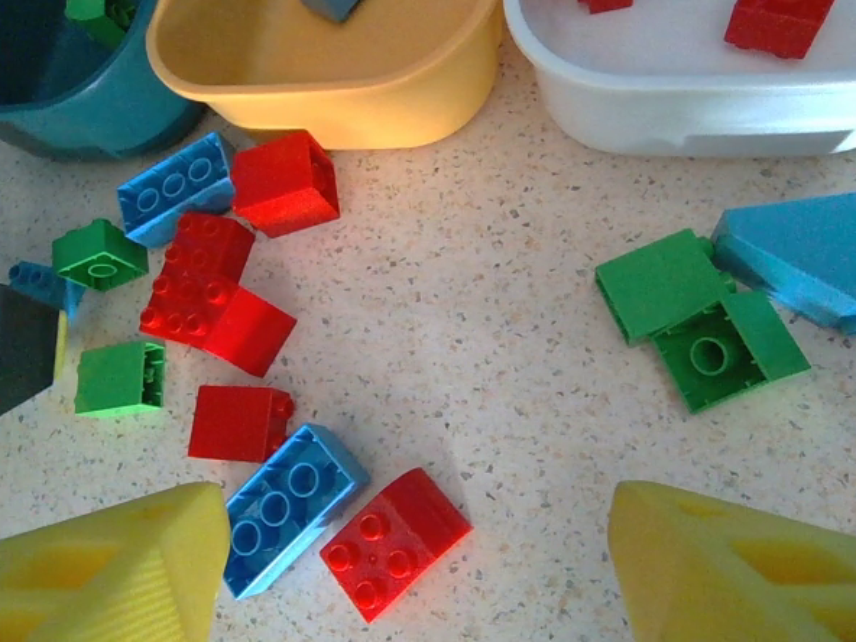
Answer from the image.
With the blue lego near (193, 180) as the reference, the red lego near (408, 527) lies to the right in the picture.
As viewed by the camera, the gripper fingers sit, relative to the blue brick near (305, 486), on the right.
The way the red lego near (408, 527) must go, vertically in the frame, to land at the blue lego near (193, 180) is up.
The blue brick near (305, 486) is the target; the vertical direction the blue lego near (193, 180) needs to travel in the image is down.
